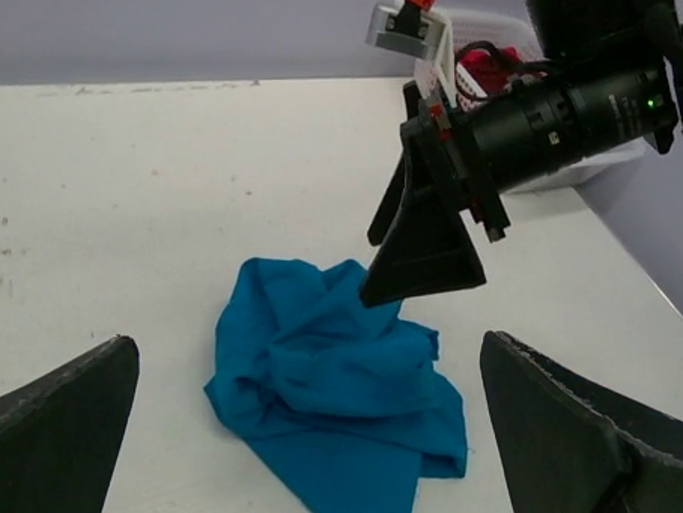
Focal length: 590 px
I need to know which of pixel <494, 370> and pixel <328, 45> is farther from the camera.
Pixel <328, 45>.

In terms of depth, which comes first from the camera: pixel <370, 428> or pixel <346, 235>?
Pixel <370, 428>.

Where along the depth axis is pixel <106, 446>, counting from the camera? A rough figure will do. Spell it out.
One hundred twenty-six millimetres.

